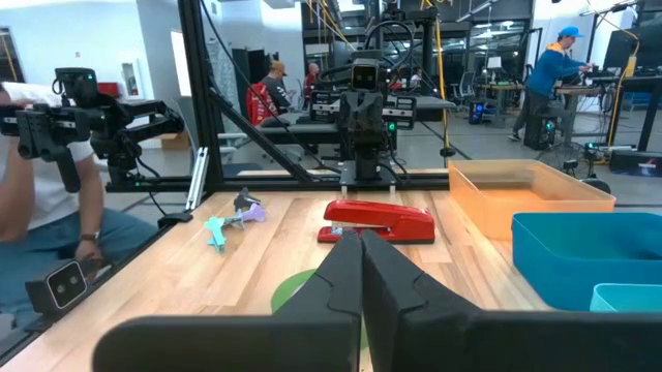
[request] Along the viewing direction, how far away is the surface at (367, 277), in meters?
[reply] Close to 0.084 m.
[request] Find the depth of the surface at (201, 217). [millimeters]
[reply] 654 mm or so.
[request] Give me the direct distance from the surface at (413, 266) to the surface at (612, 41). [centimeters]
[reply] About 481.8 cm.
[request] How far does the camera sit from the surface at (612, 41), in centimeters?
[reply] 351.4 cm.
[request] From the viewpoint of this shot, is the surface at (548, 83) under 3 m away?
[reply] no
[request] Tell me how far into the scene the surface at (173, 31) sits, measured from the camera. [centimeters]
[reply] I'd say 488.9 cm.
